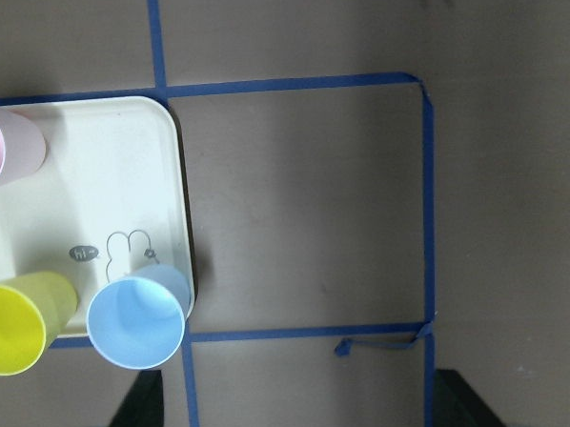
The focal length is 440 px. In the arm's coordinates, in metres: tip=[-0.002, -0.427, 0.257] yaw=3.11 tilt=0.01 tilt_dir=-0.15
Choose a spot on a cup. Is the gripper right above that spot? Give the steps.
Cup: pixel (11, 318)
Going straight down, the gripper lands at: (284, 249)
Offset right in the picture ≈ -0.247 m
Offset up in the picture ≈ -0.052 m
Picture right, in the arm's axes = (cos(yaw), sin(yaw)) = (cos(3.11), sin(3.11)) = (-1.000, 0.032)
Picture up, in the arm's axes = (-sin(yaw), cos(yaw)) = (-0.032, -1.000)
Move = offset right × picture right + offset up × picture up = -0.247 × (-1.000, 0.032) + (-0.052) × (-0.032, -1.000) = (0.249, 0.044) m
New position = tip + move = (-0.002, -0.427) + (0.249, 0.044) = (0.247, -0.383) m
Distance to move = √(0.249² + 0.044²) = 0.253 m
Lined up (within 0.02 m)? 0.253 ≥ 0.02, so no
